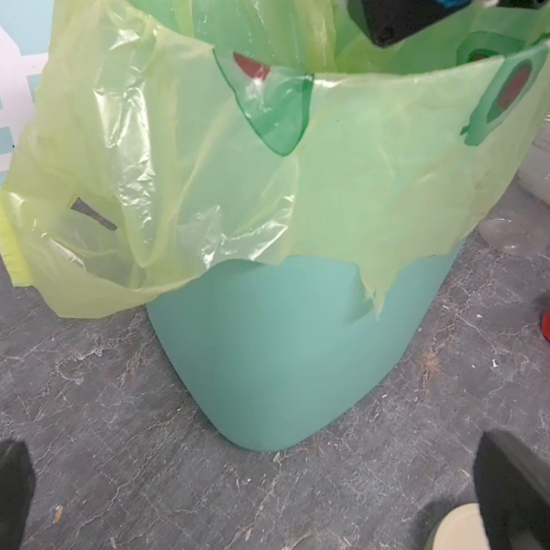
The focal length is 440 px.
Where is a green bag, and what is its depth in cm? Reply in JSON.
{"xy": [240, 133], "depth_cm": 12.9}
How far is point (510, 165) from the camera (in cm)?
20.7
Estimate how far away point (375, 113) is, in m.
0.130
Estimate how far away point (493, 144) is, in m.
0.176
